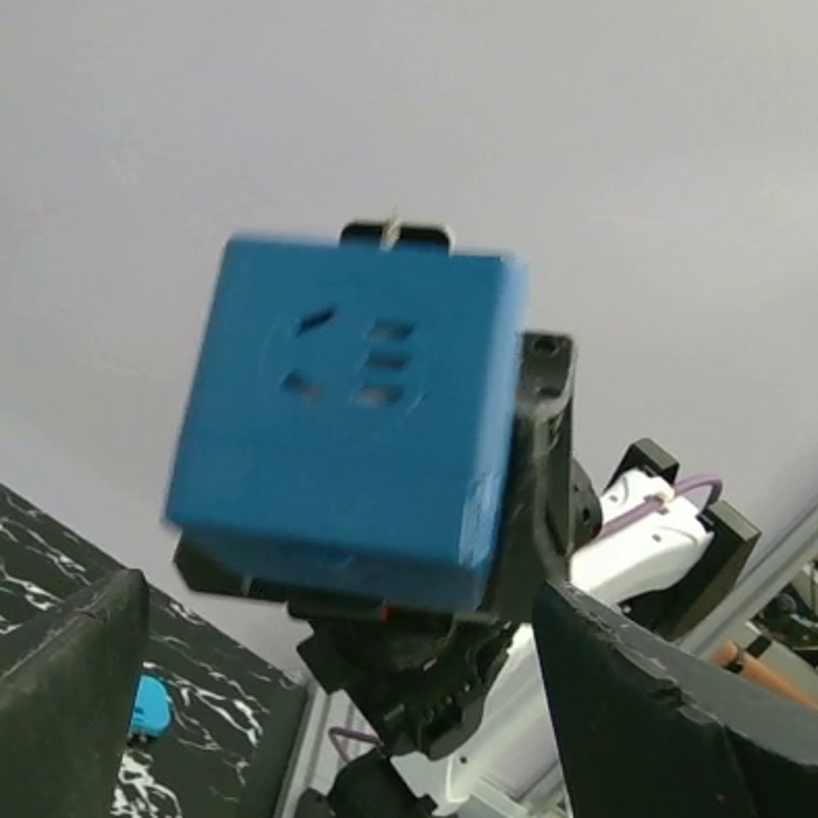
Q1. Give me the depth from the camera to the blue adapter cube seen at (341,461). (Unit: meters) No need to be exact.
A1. Roughly 0.14 metres.

